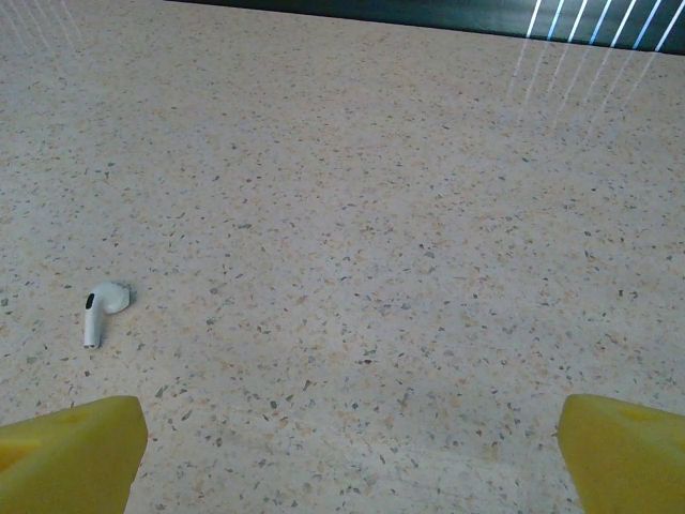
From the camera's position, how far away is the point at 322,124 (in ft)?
0.964

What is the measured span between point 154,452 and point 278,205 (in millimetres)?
139

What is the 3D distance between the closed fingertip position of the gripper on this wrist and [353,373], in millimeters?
86

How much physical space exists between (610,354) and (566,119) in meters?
0.189

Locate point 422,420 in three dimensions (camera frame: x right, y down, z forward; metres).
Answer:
(0.031, 0.063, 0.166)

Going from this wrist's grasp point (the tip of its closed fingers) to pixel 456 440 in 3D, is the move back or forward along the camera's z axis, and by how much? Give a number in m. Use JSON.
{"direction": "forward", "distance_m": 0.068}

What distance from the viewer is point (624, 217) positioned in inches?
9.34

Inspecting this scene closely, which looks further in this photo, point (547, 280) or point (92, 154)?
point (92, 154)

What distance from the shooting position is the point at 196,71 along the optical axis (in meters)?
0.342

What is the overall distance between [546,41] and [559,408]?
0.348 m

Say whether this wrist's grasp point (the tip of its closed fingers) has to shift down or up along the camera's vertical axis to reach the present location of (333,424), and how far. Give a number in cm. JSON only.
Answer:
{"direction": "down", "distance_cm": 3.0}

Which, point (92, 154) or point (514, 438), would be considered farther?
point (92, 154)

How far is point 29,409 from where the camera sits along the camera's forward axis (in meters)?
0.168

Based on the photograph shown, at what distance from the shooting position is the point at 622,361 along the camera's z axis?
0.182m

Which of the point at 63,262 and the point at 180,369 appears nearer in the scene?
the point at 180,369

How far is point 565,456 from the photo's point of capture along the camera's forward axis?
0.092 meters

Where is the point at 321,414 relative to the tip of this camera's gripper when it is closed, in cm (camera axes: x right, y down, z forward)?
(-1.0, 2.7, 7.5)

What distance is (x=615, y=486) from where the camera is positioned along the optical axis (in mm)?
75

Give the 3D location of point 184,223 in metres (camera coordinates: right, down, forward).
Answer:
(-0.089, -0.021, 0.233)

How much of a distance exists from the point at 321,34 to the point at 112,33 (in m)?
0.195

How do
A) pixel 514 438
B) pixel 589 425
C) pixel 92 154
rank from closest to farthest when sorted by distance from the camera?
pixel 589 425, pixel 514 438, pixel 92 154

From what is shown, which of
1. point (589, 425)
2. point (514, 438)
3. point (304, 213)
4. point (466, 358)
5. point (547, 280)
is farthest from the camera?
point (304, 213)

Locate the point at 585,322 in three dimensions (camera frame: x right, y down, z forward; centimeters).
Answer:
(11.3, 2.9, 19.4)

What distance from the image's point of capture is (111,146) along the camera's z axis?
0.912ft

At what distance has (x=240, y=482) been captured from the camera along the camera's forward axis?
15.2 cm

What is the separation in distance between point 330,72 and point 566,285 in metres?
0.245

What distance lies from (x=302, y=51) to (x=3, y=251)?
10.59 inches
